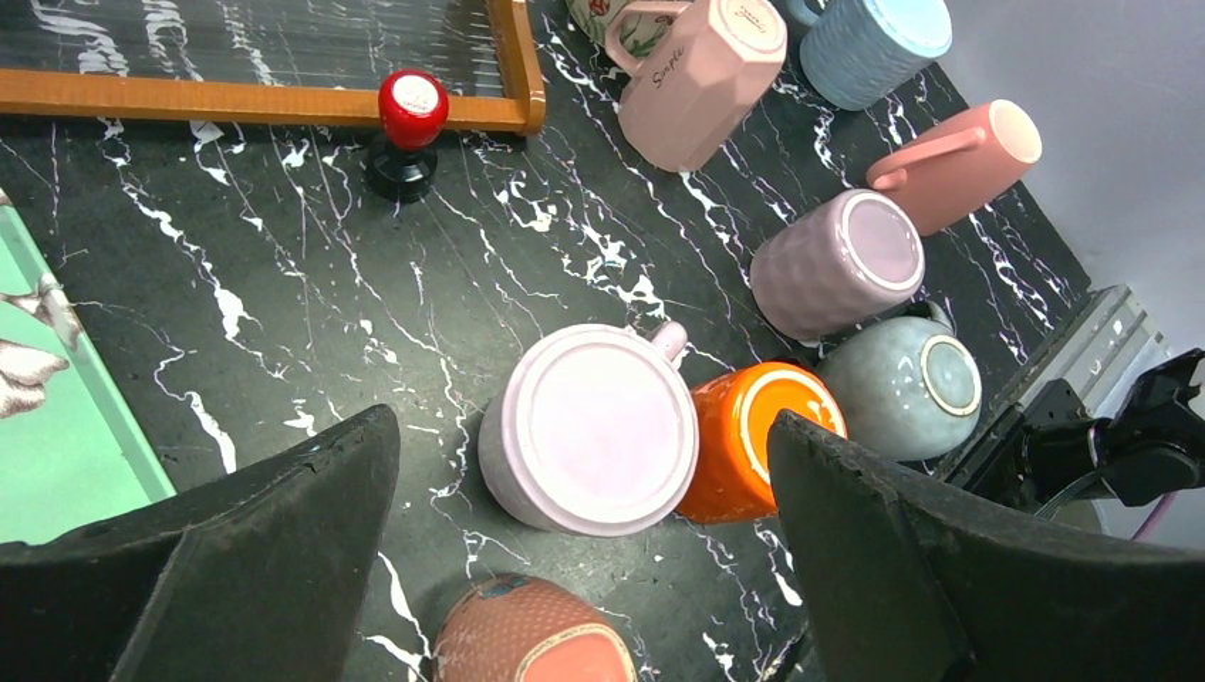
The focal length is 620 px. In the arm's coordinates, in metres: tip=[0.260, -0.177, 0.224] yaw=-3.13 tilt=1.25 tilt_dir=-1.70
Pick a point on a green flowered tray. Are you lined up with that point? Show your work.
Green flowered tray: at (81, 472)
Where the gripper would land if lowered straight down: (434, 500)
Offset right in the picture ≈ -0.157 m
Offset up in the picture ≈ 0.005 m
Picture right, in the arm's axes = (cos(yaw), sin(yaw)) = (cos(-3.13), sin(-3.13)) = (-1.000, -0.012)
Picture up, in the arm's axes = (-sin(yaw), cos(yaw)) = (0.012, -1.000)
Move = offset right × picture right + offset up × picture up = -0.157 × (-1.000, -0.012) + 0.005 × (0.012, -1.000) = (0.157, -0.003) m
Goal = tip + move = (0.260, -0.177) + (0.157, -0.003) = (0.417, -0.180) m
Length of the move = √(0.157² + (-0.003)²) = 0.157 m
Lined up (within 0.02 m)? 0.157 ≥ 0.02, so no
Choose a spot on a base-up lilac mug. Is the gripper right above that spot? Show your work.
Base-up lilac mug: at (587, 439)
Where the gripper would land if lowered straight down: (434, 500)
Offset right in the picture ≈ 0.054 m
Offset up in the picture ≈ 0.023 m
Picture right, in the arm's axes = (cos(yaw), sin(yaw)) = (cos(-3.13), sin(-3.13)) = (-1.000, -0.012)
Picture up, in the arm's axes = (-sin(yaw), cos(yaw)) = (0.012, -1.000)
Move = offset right × picture right + offset up × picture up = 0.054 × (-1.000, -0.012) + 0.023 × (0.012, -1.000) = (-0.054, -0.024) m
Goal = tip + move = (0.260, -0.177) + (-0.054, -0.024) = (0.206, -0.201) m
Length of the move = √((-0.054)² + (-0.024)²) = 0.059 m
Lined up (within 0.02 m)? 0.059 ≥ 0.02, so no
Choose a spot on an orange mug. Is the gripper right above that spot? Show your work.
Orange mug: at (742, 398)
Where the gripper would land if lowered straight down: (434, 500)
Offset right in the picture ≈ 0.141 m
Offset up in the picture ≈ 0.051 m
Picture right, in the arm's axes = (cos(yaw), sin(yaw)) = (cos(-3.13), sin(-3.13)) = (-1.000, -0.012)
Picture up, in the arm's axes = (-sin(yaw), cos(yaw)) = (0.012, -1.000)
Move = offset right × picture right + offset up × picture up = 0.141 × (-1.000, -0.012) + 0.051 × (0.012, -1.000) = (-0.140, -0.053) m
Goal = tip + move = (0.260, -0.177) + (-0.140, -0.053) = (0.120, -0.230) m
Length of the move = √((-0.140)² + (-0.053)²) = 0.150 m
Lined up (within 0.02 m)? 0.150 ≥ 0.02, so no
